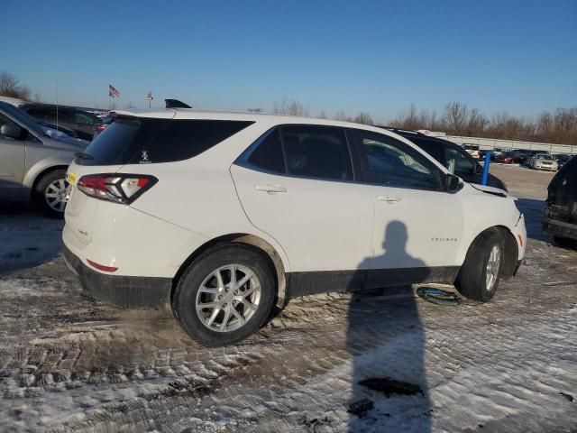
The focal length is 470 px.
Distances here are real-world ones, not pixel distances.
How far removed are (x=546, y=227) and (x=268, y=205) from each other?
6.16 m

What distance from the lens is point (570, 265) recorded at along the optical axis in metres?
7.18

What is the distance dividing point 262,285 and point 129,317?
130cm

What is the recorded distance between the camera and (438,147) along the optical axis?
353 inches

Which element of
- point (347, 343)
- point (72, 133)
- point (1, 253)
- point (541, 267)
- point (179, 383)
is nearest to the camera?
point (179, 383)

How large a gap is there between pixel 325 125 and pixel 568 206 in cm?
541

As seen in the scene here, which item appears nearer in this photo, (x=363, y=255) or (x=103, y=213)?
(x=103, y=213)

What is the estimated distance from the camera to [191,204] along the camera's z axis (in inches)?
129

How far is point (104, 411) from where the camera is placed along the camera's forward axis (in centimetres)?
272

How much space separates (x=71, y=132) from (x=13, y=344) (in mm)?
13123

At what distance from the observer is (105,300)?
3316 millimetres

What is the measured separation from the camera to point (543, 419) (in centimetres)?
296

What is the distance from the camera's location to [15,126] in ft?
22.4

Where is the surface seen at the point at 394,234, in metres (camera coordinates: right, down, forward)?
(0.96, 0.17, 4.22)

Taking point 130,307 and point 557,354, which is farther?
point 557,354

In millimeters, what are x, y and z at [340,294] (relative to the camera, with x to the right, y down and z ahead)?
(556, 837, 5008)

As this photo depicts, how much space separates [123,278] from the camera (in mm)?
3217

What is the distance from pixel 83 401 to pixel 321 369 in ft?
5.20

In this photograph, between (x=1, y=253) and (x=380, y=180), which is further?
(x=1, y=253)

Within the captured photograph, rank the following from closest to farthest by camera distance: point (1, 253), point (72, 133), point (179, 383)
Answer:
point (179, 383), point (1, 253), point (72, 133)

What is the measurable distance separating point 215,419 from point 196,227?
1.26 meters

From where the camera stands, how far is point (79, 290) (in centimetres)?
454

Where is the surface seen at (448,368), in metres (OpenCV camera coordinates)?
(1.21, 1.15, 3.53)
